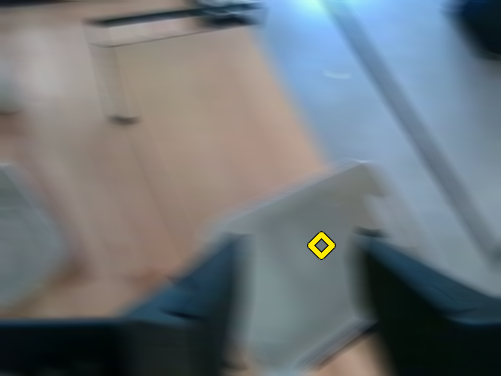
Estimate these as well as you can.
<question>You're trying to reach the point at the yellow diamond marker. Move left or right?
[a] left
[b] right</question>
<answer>b</answer>
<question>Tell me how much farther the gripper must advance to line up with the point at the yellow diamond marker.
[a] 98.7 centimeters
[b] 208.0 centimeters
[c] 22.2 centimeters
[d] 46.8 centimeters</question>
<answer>c</answer>
